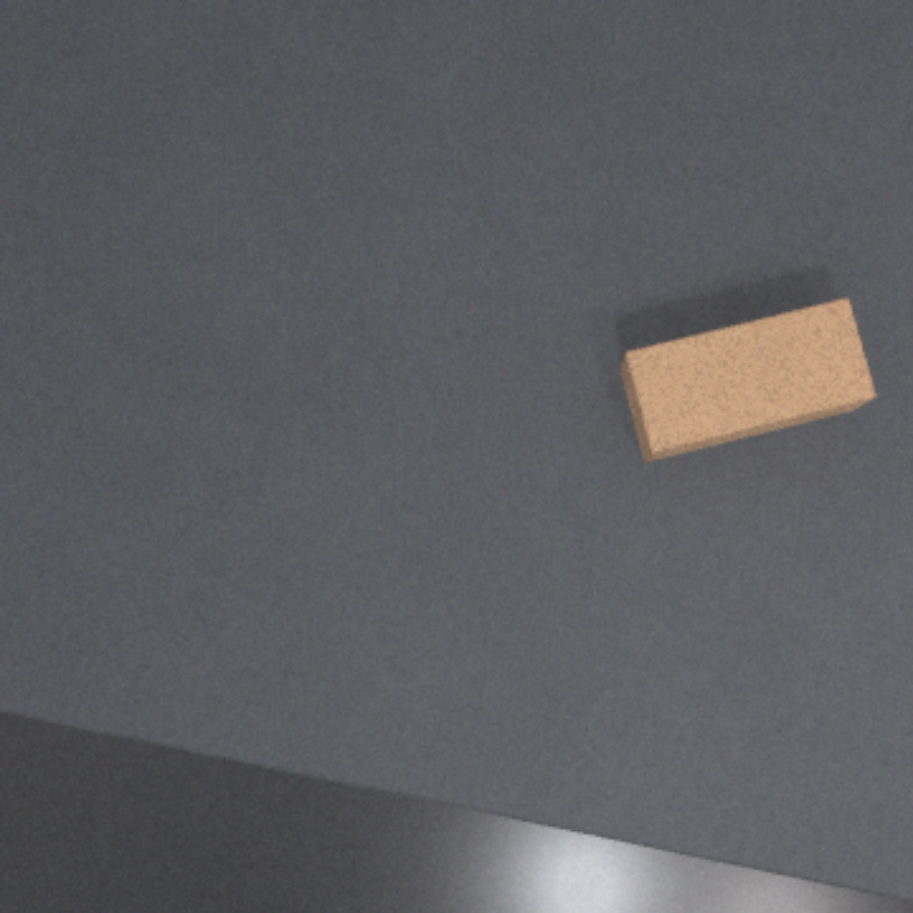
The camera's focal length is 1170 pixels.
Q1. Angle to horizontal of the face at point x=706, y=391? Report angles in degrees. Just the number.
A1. 0

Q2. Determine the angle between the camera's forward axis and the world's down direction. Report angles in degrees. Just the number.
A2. 8

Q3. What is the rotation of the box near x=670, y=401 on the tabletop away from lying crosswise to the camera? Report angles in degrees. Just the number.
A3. 14

